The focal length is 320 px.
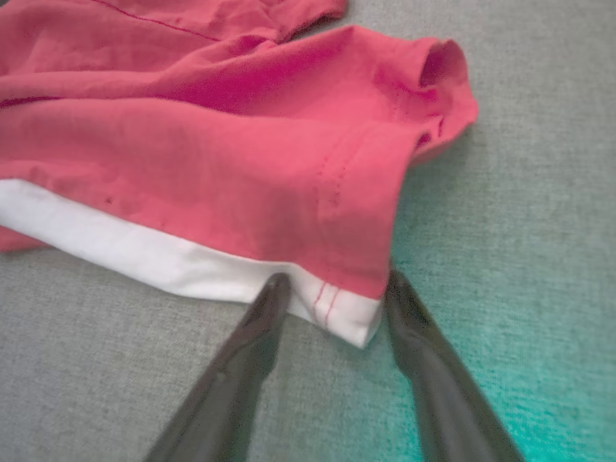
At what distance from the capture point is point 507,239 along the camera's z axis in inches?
3.73

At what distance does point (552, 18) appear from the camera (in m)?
0.135

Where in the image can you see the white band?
(131, 246)

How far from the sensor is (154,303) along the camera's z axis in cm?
12.1

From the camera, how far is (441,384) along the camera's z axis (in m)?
0.063

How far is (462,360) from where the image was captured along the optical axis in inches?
3.34

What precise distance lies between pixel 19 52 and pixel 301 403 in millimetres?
212

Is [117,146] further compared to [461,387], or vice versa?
[117,146]

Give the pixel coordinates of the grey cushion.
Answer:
(561, 193)

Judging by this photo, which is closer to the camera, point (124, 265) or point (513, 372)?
point (513, 372)

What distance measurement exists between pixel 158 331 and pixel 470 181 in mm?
123

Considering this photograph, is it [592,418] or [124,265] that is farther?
[124,265]

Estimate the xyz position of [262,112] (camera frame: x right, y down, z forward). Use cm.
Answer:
(-1.9, -4.9, 13.8)

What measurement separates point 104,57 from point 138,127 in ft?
0.226

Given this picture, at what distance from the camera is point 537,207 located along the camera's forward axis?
96 mm

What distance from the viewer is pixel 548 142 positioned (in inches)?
4.15

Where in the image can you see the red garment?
(208, 147)

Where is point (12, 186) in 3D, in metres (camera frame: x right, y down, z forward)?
(-0.123, -0.018, 0.137)

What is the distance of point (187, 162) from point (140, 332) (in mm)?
64

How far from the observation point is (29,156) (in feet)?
0.480

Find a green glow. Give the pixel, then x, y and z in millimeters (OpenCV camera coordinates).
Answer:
(529, 410), at (60, 48, 76)
